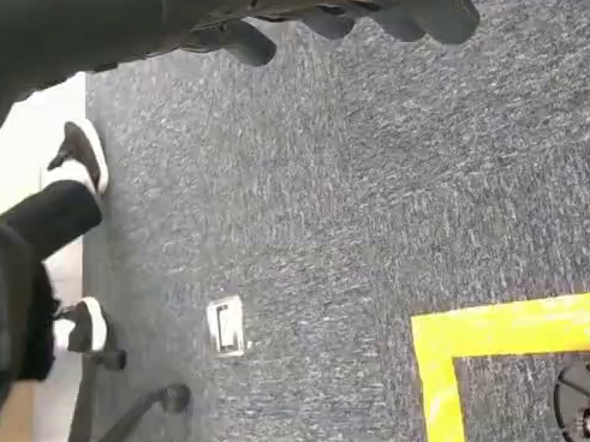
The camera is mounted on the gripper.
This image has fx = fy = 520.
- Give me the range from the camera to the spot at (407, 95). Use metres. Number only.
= 0.671
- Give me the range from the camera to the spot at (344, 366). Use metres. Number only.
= 0.715
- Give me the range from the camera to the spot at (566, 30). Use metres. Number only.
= 0.522
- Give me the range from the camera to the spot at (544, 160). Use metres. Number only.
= 0.528
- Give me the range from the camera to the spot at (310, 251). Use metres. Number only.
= 0.777
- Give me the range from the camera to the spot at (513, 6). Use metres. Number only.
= 0.570
